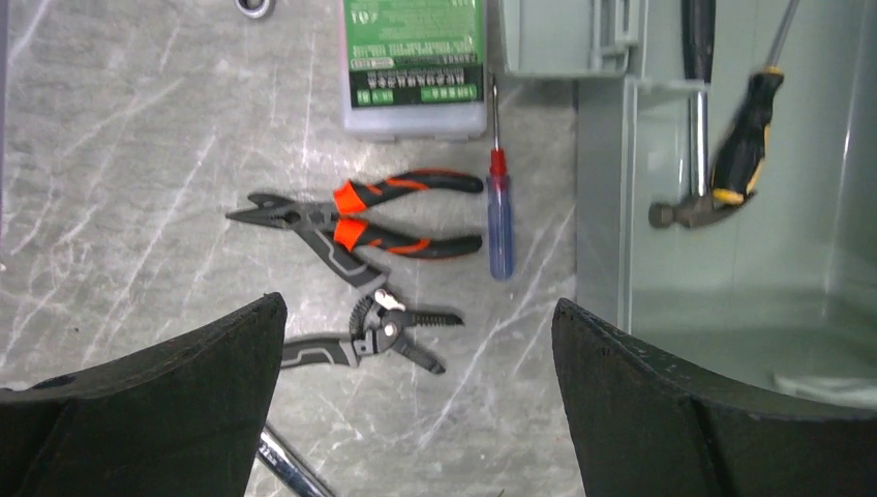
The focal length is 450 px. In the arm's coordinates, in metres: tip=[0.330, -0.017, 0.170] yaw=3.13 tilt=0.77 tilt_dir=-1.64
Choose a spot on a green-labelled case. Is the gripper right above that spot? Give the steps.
Green-labelled case: pixel (414, 62)
Spot straight below the gripper: (416, 253)
Gap right in the image ≈ -0.002 m
Gap up in the image ≈ 0.110 m
Image right, in the arm's axes = (cos(yaw), sin(yaw)) = (cos(3.13), sin(3.13)) = (-1.000, 0.012)
Image up, in the arm's axes = (-sin(yaw), cos(yaw)) = (-0.012, -1.000)
Move = gap right × image right + gap up × image up = -0.002 × (-1.000, 0.012) + 0.110 × (-0.012, -1.000) = (0.001, -0.110) m
New position = tip + move = (0.330, -0.017) + (0.001, -0.110) = (0.331, -0.127) m
Length of the move = √(0.001² + (-0.110)²) = 0.110 m
Lined up (within 0.02 m)? 0.110 ≥ 0.02, so no
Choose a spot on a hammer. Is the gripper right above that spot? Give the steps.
Hammer: pixel (696, 155)
Spot straight below the gripper: (416, 253)
Gap right in the image ≈ 0.183 m
Gap up in the image ≈ 0.065 m
Image right, in the arm's axes = (cos(yaw), sin(yaw)) = (cos(3.13), sin(3.13)) = (-1.000, 0.012)
Image up, in the arm's axes = (-sin(yaw), cos(yaw)) = (-0.012, -1.000)
Move = gap right × image right + gap up × image up = 0.183 × (-1.000, 0.012) + 0.065 × (-0.012, -1.000) = (-0.184, -0.063) m
New position = tip + move = (0.330, -0.017) + (-0.184, -0.063) = (0.146, -0.080) m
Length of the move = √((-0.184)² + (-0.063)²) = 0.194 m
Lined up (within 0.02 m)? 0.194 ≥ 0.02, so no
